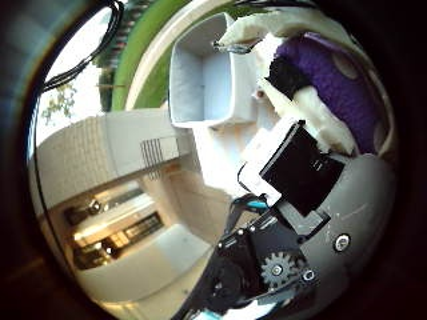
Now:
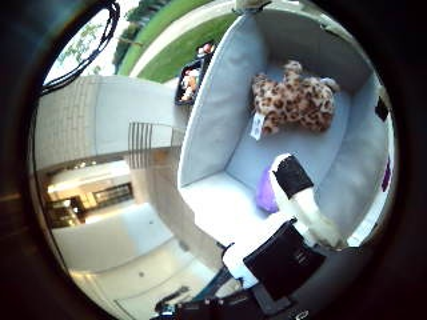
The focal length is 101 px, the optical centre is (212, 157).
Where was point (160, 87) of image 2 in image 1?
[157, 110]
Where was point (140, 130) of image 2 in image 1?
[150, 146]
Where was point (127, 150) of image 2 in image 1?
[144, 167]
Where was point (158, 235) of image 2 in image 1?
[195, 250]
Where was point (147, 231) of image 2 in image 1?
[183, 249]
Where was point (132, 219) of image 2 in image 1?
[166, 242]
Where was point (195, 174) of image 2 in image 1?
[181, 115]
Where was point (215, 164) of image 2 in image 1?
[193, 113]
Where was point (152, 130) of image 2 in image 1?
[160, 143]
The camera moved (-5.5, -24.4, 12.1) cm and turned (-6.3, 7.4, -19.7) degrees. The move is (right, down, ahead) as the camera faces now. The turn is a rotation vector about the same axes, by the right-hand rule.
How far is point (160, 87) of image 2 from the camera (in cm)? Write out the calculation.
Match in image 1: (157, 110)
Lens distortion: too large to triangulate
Depth by eye ≈ 98.1 cm
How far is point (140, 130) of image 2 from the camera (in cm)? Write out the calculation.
Match in image 1: (150, 146)
Lens distortion: too large to triangulate
Depth by eye ≈ 92.9 cm
